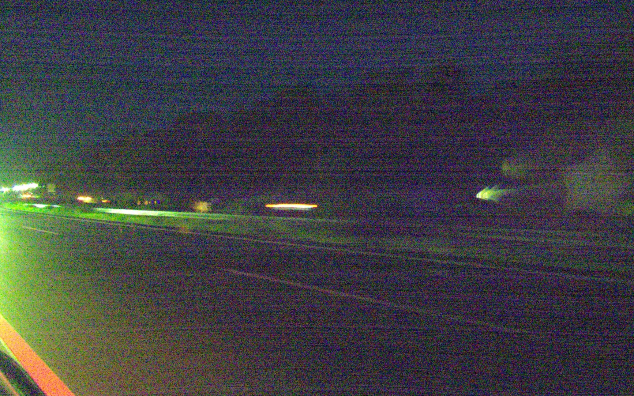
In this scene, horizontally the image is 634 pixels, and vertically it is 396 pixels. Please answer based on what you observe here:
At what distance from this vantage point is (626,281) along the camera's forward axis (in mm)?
6543

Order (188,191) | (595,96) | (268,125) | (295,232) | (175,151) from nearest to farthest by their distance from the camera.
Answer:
(295,232)
(595,96)
(268,125)
(188,191)
(175,151)

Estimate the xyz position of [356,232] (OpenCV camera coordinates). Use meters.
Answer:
(1.29, 1.10, 12.19)

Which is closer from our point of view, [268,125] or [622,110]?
[622,110]

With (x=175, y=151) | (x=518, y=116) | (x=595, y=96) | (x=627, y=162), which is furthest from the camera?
(x=175, y=151)

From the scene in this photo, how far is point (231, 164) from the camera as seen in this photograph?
54.9m

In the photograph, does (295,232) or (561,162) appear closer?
(295,232)

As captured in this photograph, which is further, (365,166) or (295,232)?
(365,166)

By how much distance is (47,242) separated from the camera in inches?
482

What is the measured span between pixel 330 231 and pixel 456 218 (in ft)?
13.5

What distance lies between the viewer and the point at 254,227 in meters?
15.8

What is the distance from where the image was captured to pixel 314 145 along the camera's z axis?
42.6 metres

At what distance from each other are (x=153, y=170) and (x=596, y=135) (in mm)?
74928

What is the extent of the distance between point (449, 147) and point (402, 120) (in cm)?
572

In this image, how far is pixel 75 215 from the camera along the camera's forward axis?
100 feet

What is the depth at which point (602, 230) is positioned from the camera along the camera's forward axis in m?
8.98

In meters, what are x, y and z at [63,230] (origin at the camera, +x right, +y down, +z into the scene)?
(-12.51, 1.54, 17.63)

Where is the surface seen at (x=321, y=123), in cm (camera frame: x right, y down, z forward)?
(55, -968, 4824)

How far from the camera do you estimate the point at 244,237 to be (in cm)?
1377

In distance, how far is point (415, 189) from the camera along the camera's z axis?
3545 centimetres

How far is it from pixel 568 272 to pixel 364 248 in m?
4.87

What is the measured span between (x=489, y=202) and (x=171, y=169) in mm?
54935

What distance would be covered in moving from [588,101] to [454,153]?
33.7 feet
